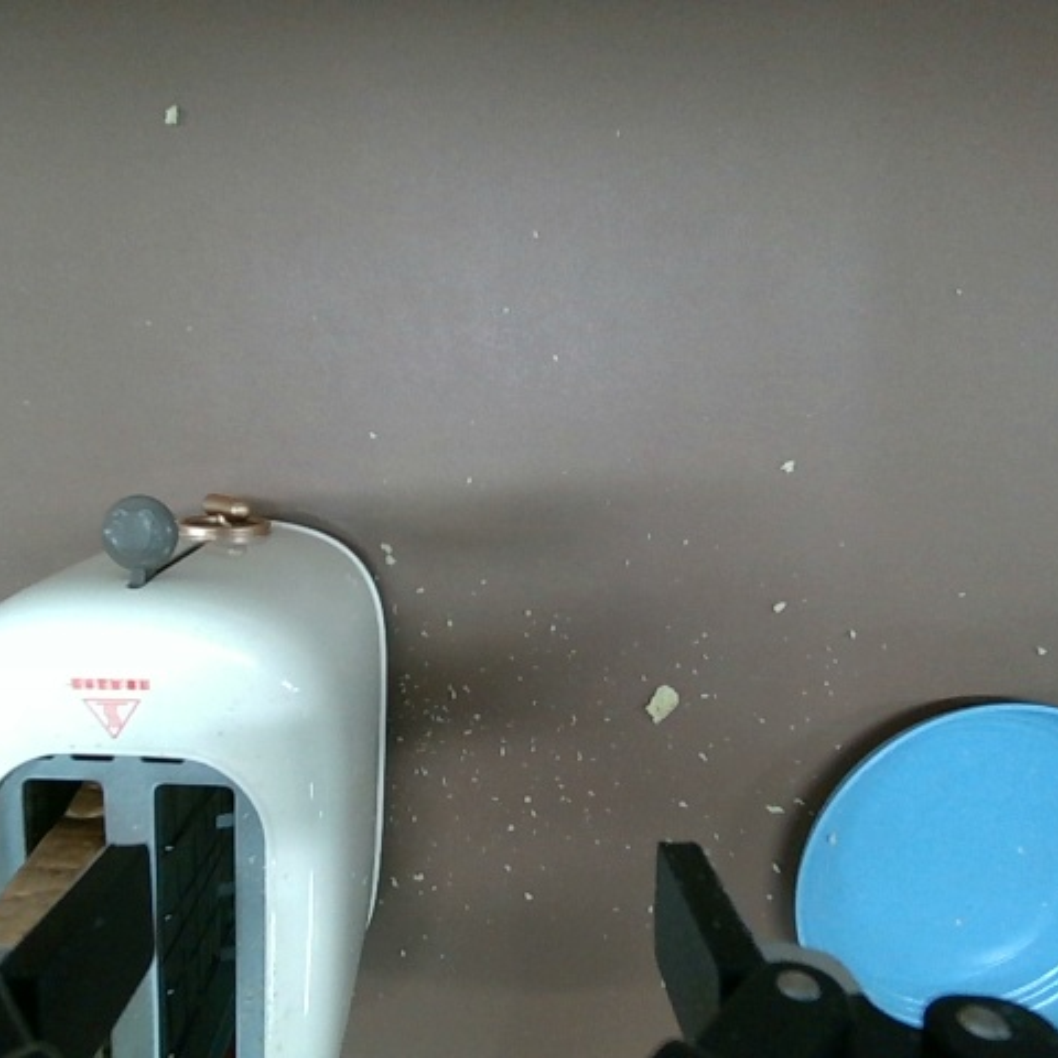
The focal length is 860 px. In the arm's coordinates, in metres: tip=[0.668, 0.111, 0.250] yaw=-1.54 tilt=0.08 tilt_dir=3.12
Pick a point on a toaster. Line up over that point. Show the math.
Toaster: at (256, 728)
Going straight down, the gripper lands at: (442, 575)
Offset right in the picture ~ -0.052 m
Offset up in the picture ~ -0.011 m
Picture right, in the arm's axes = (cos(yaw), sin(yaw)) = (cos(-1.54), sin(-1.54)) = (0.031, -1.000)
Picture up, in the arm's axes = (-sin(yaw), cos(yaw)) = (1.000, 0.031)
Move = offset right * picture right + offset up * picture up = -0.052 * (0.031, -1.000) + (-0.011) * (1.000, 0.031) = (-0.013, 0.052) m
Goal = tip + move = (0.668, 0.111) + (-0.013, 0.052) = (0.655, 0.163) m
Distance to move = sqrt((-0.013)**2 + 0.052**2) = 0.054 m
Lined up before moving (within 0.02 m)? 0.054 >= 0.02, so no
